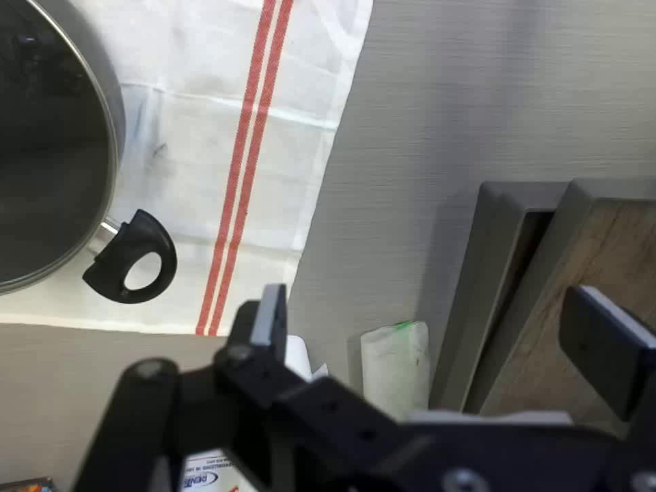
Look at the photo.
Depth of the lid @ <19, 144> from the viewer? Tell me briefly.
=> From the lens, the lid @ <19, 144> is about 33.2 centimetres away.
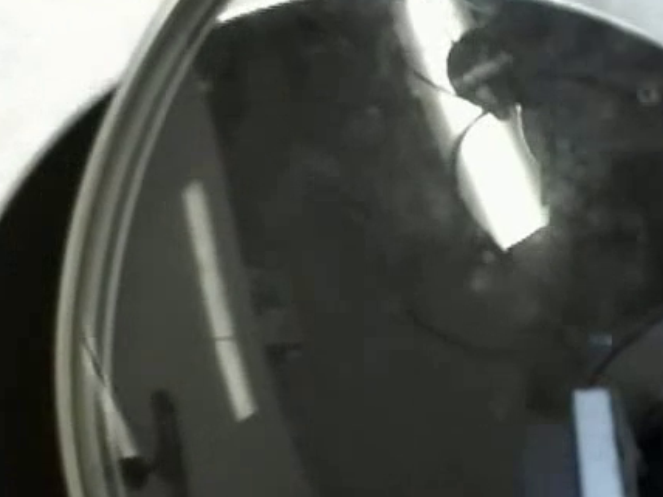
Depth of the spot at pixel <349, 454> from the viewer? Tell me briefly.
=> From the lens, the spot at pixel <349, 454> is about 22.0 centimetres away.
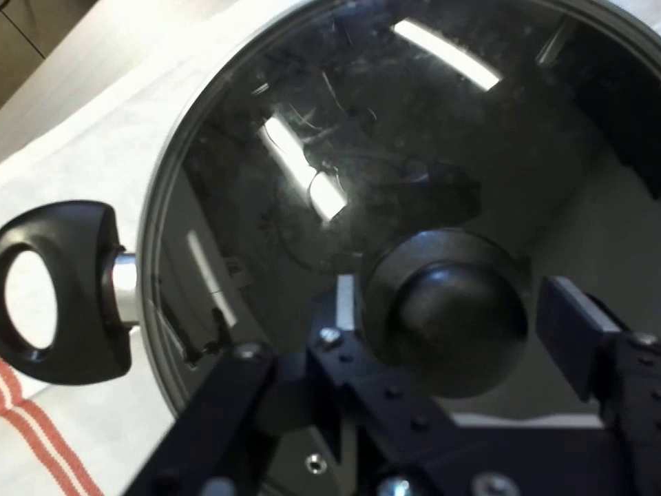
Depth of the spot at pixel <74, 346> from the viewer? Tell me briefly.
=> From the lens, the spot at pixel <74, 346> is about 22.6 centimetres away.
